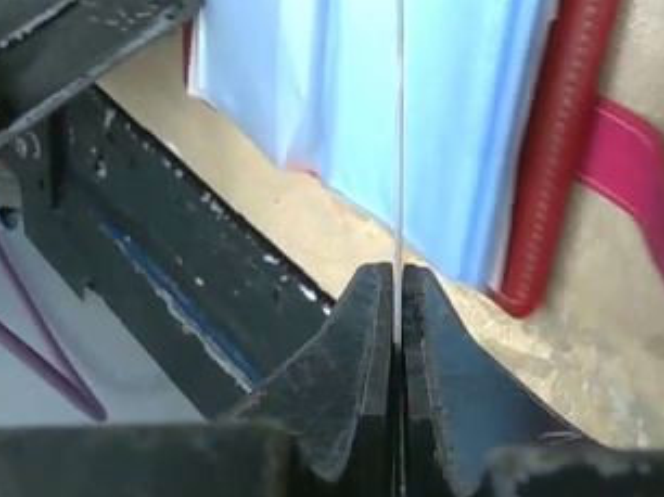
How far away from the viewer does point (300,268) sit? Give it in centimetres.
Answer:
Around 29.7 cm.
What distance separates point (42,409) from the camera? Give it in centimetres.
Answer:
Around 57.6 cm.
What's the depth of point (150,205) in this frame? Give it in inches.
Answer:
Around 14.2 in.
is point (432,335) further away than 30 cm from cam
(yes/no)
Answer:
No.
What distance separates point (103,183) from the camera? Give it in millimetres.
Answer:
Around 389 mm.
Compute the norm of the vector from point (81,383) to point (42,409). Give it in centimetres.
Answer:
Around 10.2 cm.
